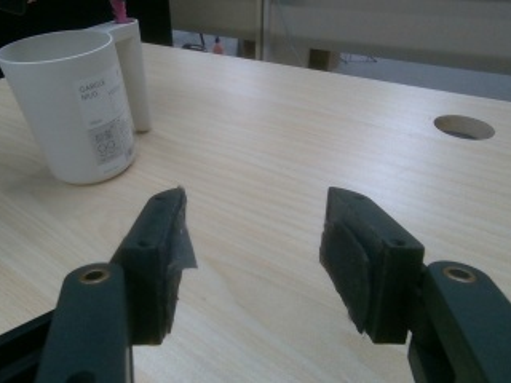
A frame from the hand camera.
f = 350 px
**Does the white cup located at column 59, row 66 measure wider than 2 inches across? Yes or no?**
Yes

